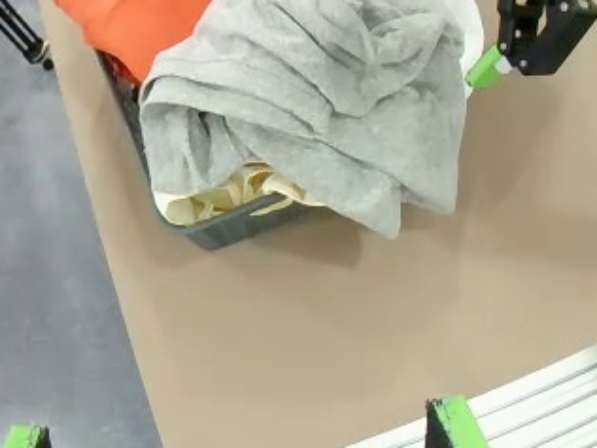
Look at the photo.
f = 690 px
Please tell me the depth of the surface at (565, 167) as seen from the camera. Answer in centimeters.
The camera is 68.1 centimeters from the surface at (565, 167).
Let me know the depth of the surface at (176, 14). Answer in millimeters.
The surface at (176, 14) sits about 531 millimeters away.
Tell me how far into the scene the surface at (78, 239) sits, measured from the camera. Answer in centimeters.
Close to 157.6 centimeters.
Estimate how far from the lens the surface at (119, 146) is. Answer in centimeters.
Roughly 69.5 centimeters.
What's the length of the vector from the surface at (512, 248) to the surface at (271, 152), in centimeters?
That's roughly 28.8 centimeters.
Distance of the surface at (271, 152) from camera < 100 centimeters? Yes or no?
Yes
